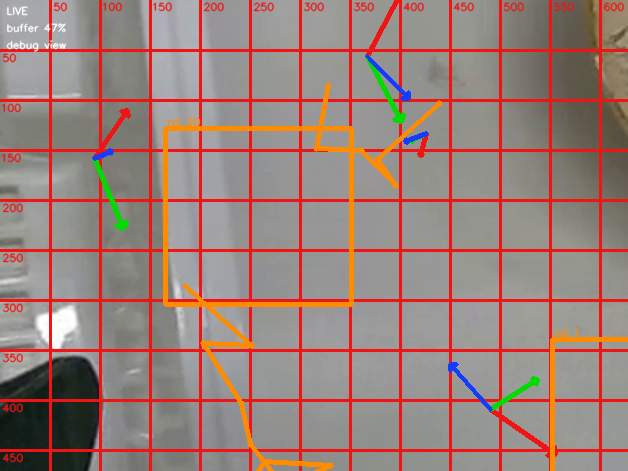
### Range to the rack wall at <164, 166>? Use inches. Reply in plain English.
Around 9.0 inches.

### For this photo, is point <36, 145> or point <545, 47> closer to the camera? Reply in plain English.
The closer one is point <36, 145>.

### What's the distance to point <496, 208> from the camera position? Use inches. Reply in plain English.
Roughly 16.2 inches from the viewpoint.

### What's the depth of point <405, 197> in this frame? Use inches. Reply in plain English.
The camera is 15.8 inches from point <405, 197>.

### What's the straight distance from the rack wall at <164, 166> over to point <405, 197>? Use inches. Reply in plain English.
Looks like 7.4 inches.

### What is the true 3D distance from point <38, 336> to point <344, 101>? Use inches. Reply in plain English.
Straight line: 6.3 inches.

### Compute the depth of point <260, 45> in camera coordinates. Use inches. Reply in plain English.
Approximately 15.6 inches.

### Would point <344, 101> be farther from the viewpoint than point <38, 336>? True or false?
True.

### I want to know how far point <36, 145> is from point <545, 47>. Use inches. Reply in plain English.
~9.3 inches

